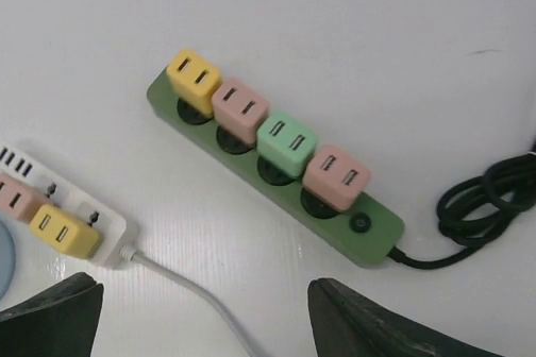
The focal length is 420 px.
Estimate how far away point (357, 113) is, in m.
0.372
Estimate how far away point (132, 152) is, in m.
0.400
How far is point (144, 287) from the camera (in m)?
0.375
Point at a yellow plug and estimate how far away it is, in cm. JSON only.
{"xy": [53, 225], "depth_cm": 31.8}
